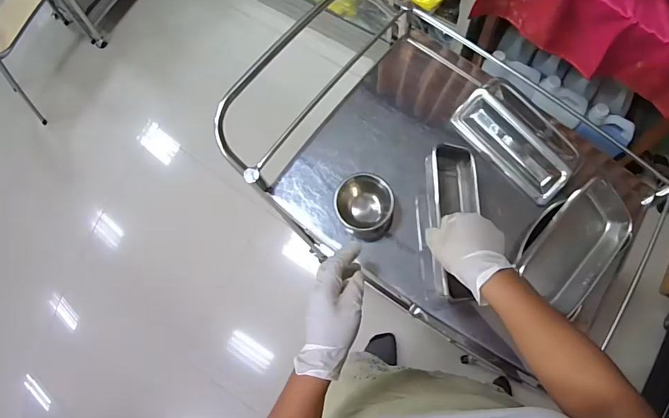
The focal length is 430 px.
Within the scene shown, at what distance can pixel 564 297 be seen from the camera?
1.862ft

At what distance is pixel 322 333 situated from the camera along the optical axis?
0.48 m

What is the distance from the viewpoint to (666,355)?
1.07m

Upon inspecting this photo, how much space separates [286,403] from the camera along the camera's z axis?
1.434 ft

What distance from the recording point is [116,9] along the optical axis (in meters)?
1.83

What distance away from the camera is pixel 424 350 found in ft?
4.23

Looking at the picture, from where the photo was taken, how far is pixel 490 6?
994 millimetres

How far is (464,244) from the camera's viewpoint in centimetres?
47.5
